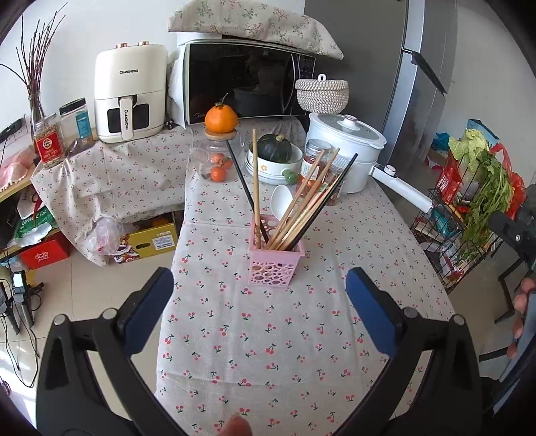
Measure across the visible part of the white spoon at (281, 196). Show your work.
Actual size ≈ 4.7 cm
Edges: (272, 213), (287, 187)
Size in the image = sqrt((287 - 272)^2 + (213 - 187)^2) = 30 px
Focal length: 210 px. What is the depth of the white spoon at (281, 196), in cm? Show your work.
Depth = focal length * actual size / size in the image = 210 * 4.7 / 30 = 32.9 cm
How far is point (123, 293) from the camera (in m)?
0.553
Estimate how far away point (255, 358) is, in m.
0.237
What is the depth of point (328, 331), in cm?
27.5
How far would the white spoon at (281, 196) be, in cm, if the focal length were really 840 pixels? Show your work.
Depth = focal length * actual size / size in the image = 840 * 4.7 / 30 = 131.6 cm
